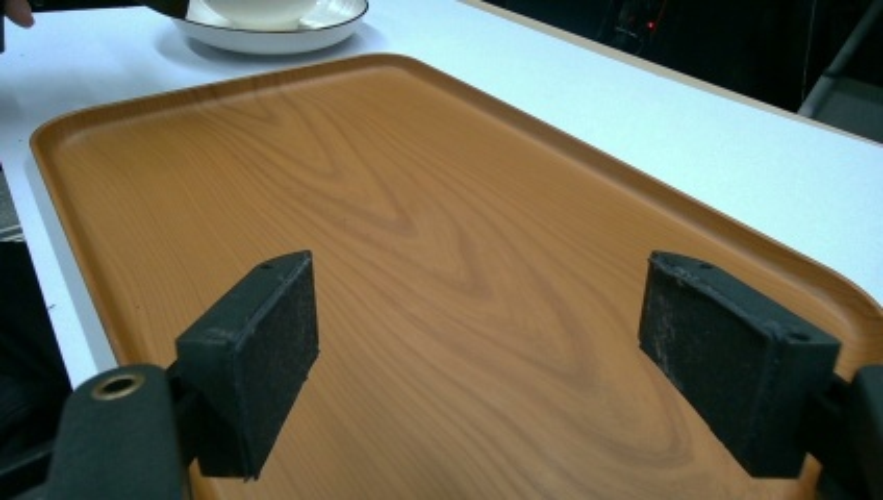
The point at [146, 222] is 0.000 metres above the work surface.
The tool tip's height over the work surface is 0.068 metres.
